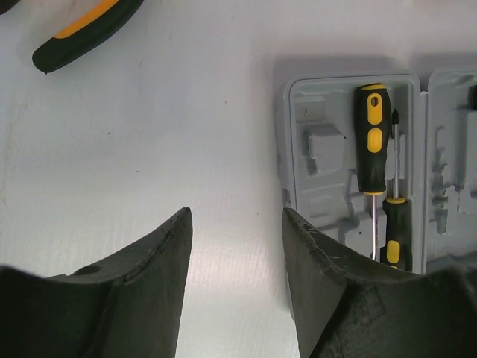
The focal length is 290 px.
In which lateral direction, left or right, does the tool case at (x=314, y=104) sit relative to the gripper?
Right.
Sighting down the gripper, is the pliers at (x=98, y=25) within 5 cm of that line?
Nope.
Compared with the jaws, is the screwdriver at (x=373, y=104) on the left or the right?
Right.
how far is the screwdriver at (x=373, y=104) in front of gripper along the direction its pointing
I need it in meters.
0.097 m.
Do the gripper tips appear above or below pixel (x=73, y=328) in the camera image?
Above.
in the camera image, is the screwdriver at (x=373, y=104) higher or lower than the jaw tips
Higher.
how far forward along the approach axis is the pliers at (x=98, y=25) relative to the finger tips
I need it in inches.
3.3 in.
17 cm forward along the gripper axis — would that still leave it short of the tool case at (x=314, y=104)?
Nope.
